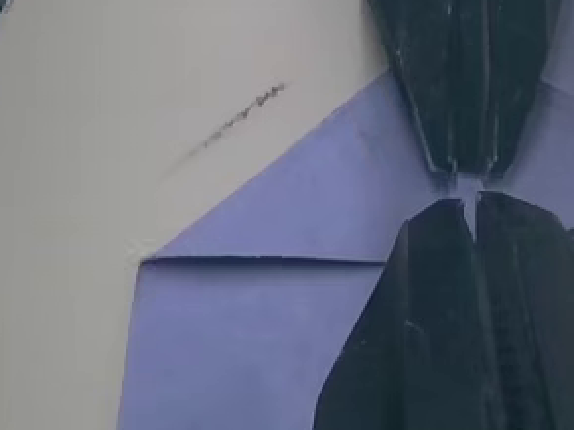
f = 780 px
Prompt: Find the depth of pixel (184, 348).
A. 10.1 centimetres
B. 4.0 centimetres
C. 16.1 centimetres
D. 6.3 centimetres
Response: A

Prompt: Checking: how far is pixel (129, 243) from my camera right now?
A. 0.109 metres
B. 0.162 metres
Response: A

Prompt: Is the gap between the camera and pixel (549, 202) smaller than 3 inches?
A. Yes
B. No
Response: B

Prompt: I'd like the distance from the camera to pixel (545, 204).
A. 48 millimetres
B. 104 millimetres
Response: B

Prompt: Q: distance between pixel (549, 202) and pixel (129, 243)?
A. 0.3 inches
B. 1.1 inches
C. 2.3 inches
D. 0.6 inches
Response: C

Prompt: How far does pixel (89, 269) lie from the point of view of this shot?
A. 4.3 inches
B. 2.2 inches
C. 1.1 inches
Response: A

